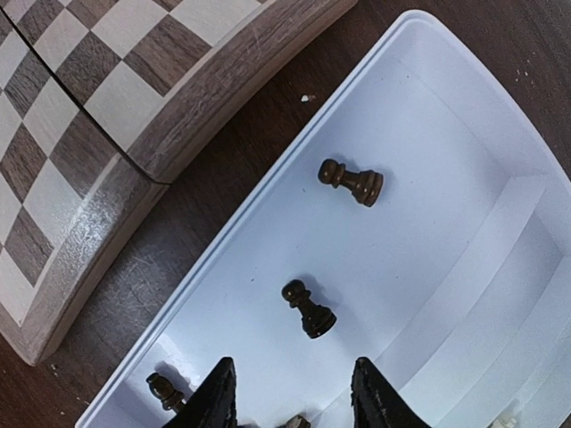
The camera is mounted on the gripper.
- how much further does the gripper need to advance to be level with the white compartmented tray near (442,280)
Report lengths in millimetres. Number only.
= 56
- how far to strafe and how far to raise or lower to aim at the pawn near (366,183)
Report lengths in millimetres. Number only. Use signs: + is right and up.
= (31, 47)
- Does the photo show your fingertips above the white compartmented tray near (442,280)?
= no
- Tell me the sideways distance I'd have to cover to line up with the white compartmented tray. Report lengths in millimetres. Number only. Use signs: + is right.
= 80
